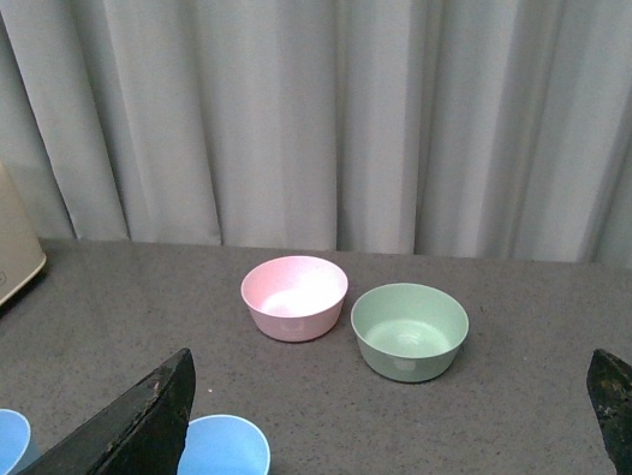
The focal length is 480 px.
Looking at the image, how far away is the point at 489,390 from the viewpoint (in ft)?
1.465

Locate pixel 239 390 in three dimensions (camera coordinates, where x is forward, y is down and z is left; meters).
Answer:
(0.464, 0.148, 0.074)

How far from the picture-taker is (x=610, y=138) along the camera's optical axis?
57.1 centimetres

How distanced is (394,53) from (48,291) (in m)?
0.524

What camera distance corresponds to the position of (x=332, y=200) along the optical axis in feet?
2.200

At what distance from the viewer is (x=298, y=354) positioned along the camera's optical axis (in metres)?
0.504

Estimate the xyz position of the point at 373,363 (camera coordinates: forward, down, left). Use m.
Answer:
(0.465, 0.124, -0.056)

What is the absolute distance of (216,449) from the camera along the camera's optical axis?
34.4cm

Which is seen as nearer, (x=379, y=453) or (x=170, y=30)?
(x=379, y=453)

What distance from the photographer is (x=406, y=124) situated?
0.593 meters

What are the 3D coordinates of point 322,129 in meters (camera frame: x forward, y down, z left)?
(0.617, -0.138, -0.009)

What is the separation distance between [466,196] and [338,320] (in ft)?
0.850

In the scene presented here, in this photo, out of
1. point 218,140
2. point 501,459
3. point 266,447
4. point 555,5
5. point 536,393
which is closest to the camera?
point 266,447

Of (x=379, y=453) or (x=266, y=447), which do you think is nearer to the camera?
(x=266, y=447)

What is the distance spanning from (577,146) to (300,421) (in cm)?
48.3

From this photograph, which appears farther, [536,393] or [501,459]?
[536,393]

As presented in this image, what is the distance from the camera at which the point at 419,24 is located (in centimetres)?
54.0

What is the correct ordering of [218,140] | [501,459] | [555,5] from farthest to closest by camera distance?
[218,140] → [555,5] → [501,459]

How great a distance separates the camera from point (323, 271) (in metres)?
0.587

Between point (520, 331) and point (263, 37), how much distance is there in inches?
17.54

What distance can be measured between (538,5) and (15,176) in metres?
0.712

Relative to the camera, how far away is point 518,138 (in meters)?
0.616

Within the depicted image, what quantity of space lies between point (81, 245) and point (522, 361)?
2.058 feet
